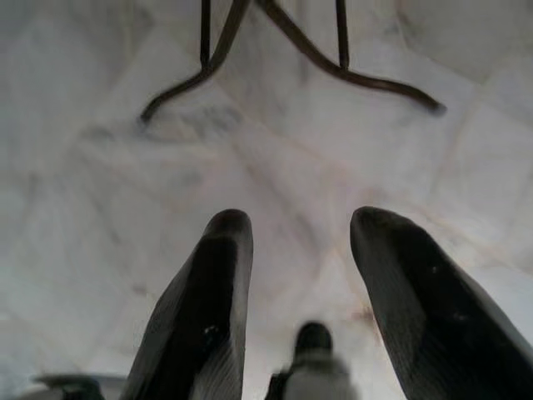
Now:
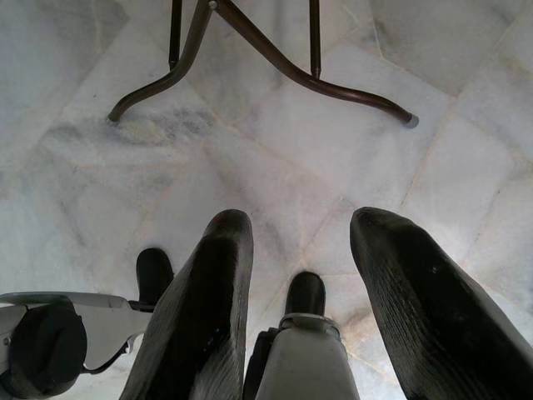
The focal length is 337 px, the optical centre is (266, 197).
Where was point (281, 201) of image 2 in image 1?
[310, 192]
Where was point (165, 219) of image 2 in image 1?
[197, 214]
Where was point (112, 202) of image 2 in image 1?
[144, 198]
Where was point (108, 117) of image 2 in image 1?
[140, 117]
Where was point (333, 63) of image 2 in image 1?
[359, 55]
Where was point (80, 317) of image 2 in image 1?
moved
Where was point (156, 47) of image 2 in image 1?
[184, 50]
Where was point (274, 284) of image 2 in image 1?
[307, 275]
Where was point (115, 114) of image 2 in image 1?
[146, 114]
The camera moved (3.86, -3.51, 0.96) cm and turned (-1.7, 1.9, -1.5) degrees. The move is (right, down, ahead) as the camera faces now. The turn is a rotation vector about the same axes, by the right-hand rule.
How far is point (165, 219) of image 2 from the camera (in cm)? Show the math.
Same point in image 1: (197, 214)
Lens distortion: small
With the camera's turn undone = (197, 214) rotated by (1.7, -1.9, 1.5) degrees = (185, 202)
Parallax in x = 185 − 165 = 20 px
Pixels from centre = 185 − 266 = -81 px
Depth = (focal length × move right − pixels from centre × move ahead) / parallax = (337 × 3.86 − (-81) × 0.96) / 20 = (1300.82 − (-77.76)) / 20 = 1378.58 / 20 = 68.9 cm
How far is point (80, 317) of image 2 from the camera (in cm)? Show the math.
Same point in image 1: it moved, so can't triangulate
Estimated depth ≈ 35.8 cm
